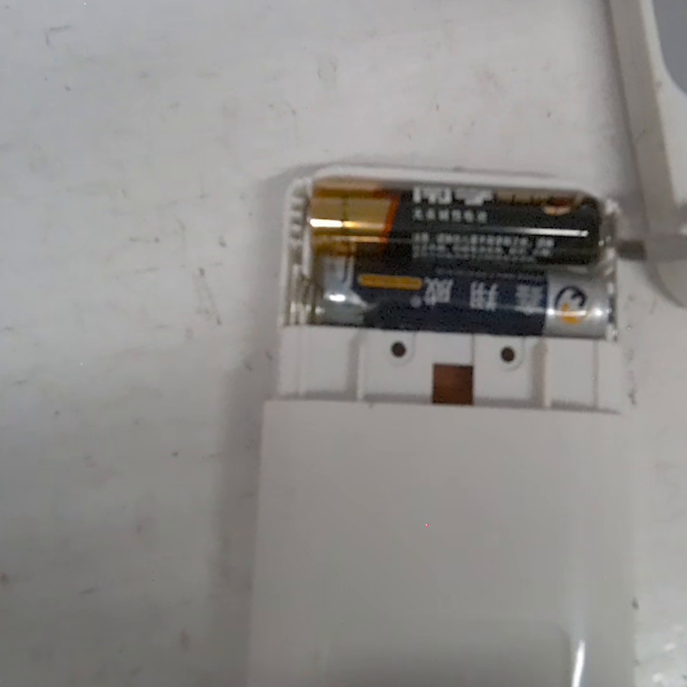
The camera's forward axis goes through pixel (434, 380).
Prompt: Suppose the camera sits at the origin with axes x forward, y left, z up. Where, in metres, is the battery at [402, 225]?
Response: (0.101, 0.005, 0.021)

